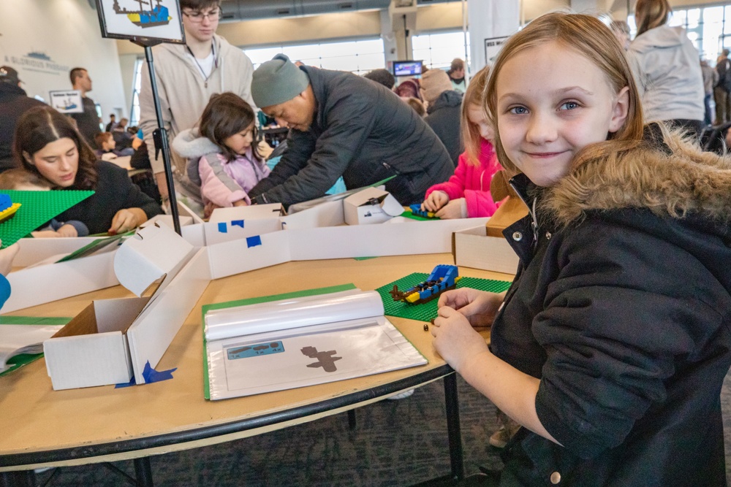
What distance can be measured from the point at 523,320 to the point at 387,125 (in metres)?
1.54

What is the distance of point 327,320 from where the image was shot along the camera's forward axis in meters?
1.03

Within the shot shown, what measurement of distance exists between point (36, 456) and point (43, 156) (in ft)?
5.57

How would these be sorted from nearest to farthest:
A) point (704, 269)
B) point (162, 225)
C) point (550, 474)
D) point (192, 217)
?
1. point (704, 269)
2. point (550, 474)
3. point (162, 225)
4. point (192, 217)

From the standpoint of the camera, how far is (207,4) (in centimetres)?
262

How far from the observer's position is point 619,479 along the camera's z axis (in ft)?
2.41

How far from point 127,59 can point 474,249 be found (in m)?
17.0

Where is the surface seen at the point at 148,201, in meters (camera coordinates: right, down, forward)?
(-0.87, -0.17, 2.31)

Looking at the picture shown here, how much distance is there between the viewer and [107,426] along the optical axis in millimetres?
742

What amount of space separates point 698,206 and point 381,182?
1250 millimetres

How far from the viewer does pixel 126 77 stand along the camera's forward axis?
16.1 m

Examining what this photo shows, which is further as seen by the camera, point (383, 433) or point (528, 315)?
point (383, 433)

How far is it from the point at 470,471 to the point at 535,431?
41.4 inches

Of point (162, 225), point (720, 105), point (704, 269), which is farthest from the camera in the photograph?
point (720, 105)

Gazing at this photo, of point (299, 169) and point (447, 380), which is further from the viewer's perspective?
point (299, 169)

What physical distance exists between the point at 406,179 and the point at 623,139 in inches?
61.8

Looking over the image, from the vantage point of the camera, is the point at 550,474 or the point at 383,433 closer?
the point at 550,474

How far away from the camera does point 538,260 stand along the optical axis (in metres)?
0.86

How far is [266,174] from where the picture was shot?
2.81m

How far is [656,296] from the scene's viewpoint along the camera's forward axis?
646mm

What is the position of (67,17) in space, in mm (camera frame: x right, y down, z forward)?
(-6495, -4925, 12500)

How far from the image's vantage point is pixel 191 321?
1.12 metres

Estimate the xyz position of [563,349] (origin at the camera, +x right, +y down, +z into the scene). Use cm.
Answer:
(24, 13, 69)
